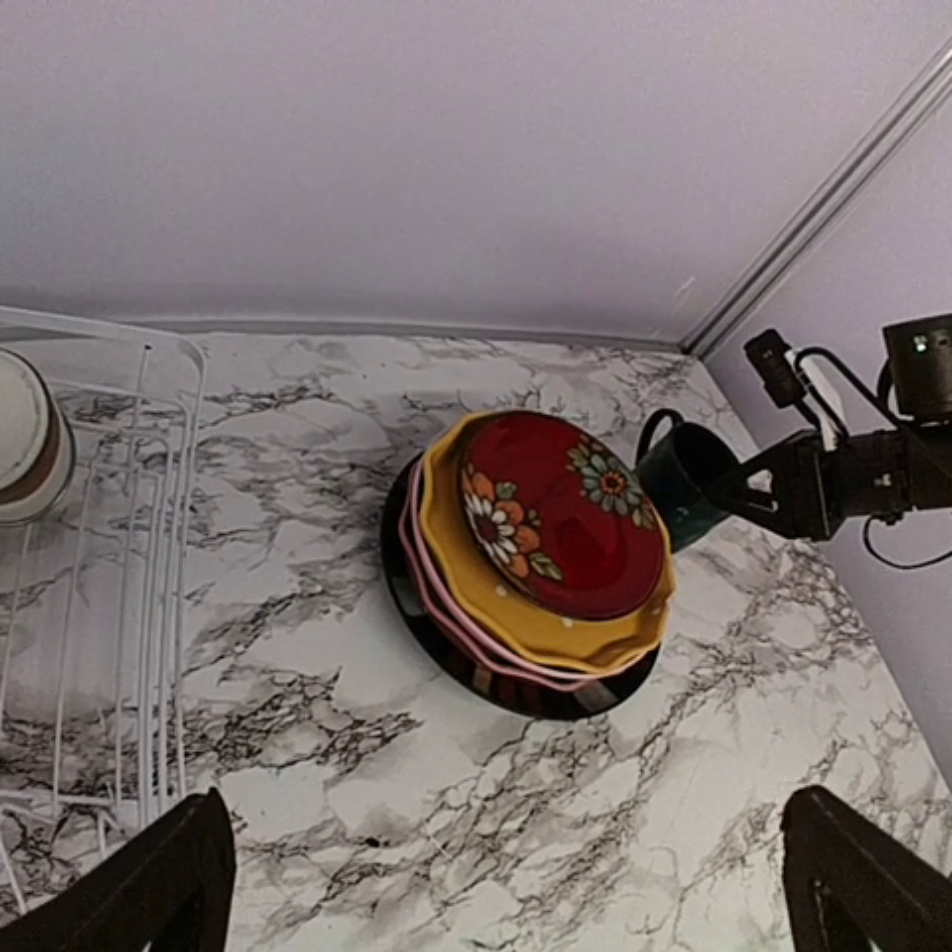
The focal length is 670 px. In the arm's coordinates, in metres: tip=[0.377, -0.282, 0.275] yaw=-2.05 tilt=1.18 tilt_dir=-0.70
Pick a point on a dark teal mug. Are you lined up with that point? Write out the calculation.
Dark teal mug: at (675, 467)
Where the gripper would land if lowered straight down: (254, 907)
Offset right in the picture ≈ 0.249 m
Offset up in the picture ≈ 0.328 m
Picture right, in the arm's axes = (cos(yaw), sin(yaw)) = (cos(-2.05), sin(-2.05)) = (-0.461, -0.887)
Picture up, in the arm's axes = (-sin(yaw), cos(yaw)) = (0.887, -0.461)
Move = offset right × picture right + offset up × picture up = 0.249 × (-0.461, -0.887) + 0.328 × (0.887, -0.461) = (0.176, -0.372) m
Goal = tip + move = (0.377, -0.282) + (0.176, -0.372) = (0.553, -0.654) m
Length of the move = √(0.176² + (-0.372)²) = 0.412 m
Lined up (within 0.02 m)? 0.412 ≥ 0.02, so no
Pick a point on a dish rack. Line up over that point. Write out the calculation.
Dish rack: at (18, 718)
Where the gripper would land if lowered straight down: (254, 907)
Offset right in the picture ≈ -0.139 m
Offset up in the picture ≈ 0.065 m
Picture right, in the arm's axes = (cos(yaw), sin(yaw)) = (cos(-2.05), sin(-2.05)) = (-0.461, -0.887)
Picture up, in the arm's axes = (-sin(yaw), cos(yaw)) = (0.887, -0.461)
Move = offset right × picture right + offset up × picture up = -0.139 × (-0.461, -0.887) + 0.065 × (0.887, -0.461) = (0.122, 0.093) m
Goal = tip + move = (0.377, -0.282) + (0.122, 0.093) = (0.499, -0.189) m
Length of the move = √(0.122² + 0.093²) = 0.153 m
Lined up already (within 0.02 m)? 0.153 ≥ 0.02, so no
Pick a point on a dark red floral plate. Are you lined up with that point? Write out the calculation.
Dark red floral plate: at (564, 520)
Where the gripper would land if lowered straight down: (254, 907)
Offset right in the picture ≈ 0.153 m
Offset up in the picture ≈ 0.256 m
Picture right, in the arm's axes = (cos(yaw), sin(yaw)) = (cos(-2.05), sin(-2.05)) = (-0.461, -0.887)
Picture up, in the arm's axes = (-sin(yaw), cos(yaw)) = (0.887, -0.461)
Move = offset right × picture right + offset up × picture up = 0.153 × (-0.461, -0.887) + 0.256 × (0.887, -0.461) = (0.157, -0.254) m
Goal = tip + move = (0.377, -0.282) + (0.157, -0.254) = (0.534, -0.536) m
Length of the move = √(0.157² + (-0.254)²) = 0.299 m
Lined up (within 0.02 m)? 0.299 ≥ 0.02, so no
